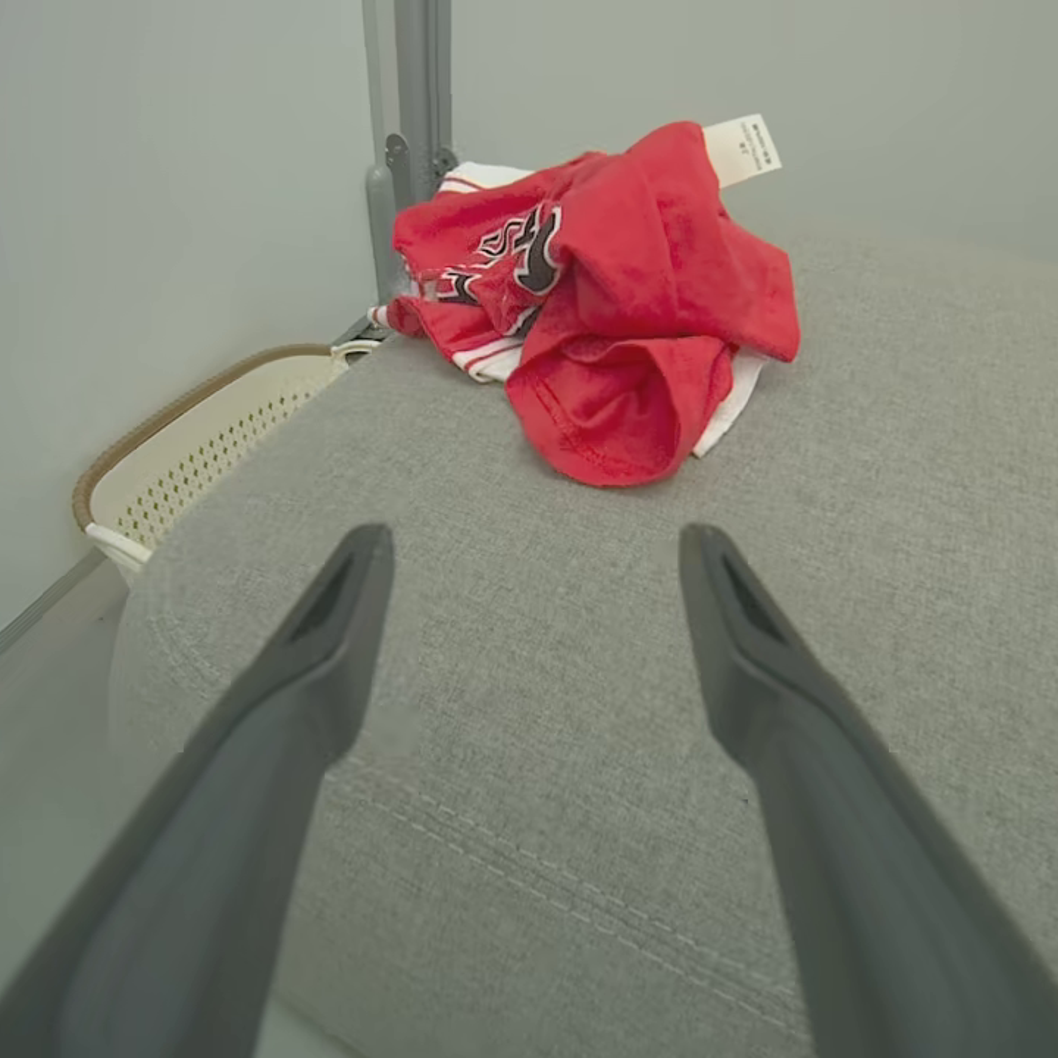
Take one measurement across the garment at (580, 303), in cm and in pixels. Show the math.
Real span ≈ 12.0 cm
Edges: (505, 384), (711, 163)
Apparent span = √((711 - 505)² + (384 - 163)²) = 302 px
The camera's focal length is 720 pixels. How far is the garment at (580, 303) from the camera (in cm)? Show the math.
Depth = focal length · real span / apparent span = 720 · 12.0 / 302 = 28.6 cm
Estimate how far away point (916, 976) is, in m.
0.052
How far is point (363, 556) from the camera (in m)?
0.096
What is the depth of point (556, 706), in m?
0.218
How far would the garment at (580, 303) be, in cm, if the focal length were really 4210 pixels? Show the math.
Depth = focal length · real span / apparent span = 4210 · 12.0 / 302 = 167.3 cm
